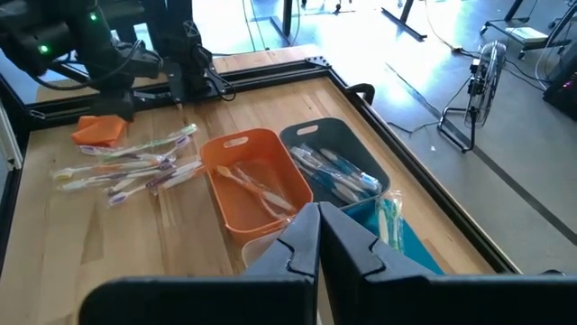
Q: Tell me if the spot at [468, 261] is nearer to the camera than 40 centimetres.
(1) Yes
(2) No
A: 2
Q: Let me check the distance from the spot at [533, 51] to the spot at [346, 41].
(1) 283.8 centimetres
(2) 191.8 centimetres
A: 2
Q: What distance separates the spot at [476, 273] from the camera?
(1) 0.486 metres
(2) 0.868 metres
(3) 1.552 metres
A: 1
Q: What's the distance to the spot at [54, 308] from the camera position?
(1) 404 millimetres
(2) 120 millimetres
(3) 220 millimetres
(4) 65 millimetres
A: 1
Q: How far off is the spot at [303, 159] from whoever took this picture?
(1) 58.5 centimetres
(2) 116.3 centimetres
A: 1
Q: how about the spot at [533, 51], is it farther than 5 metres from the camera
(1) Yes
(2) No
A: 2
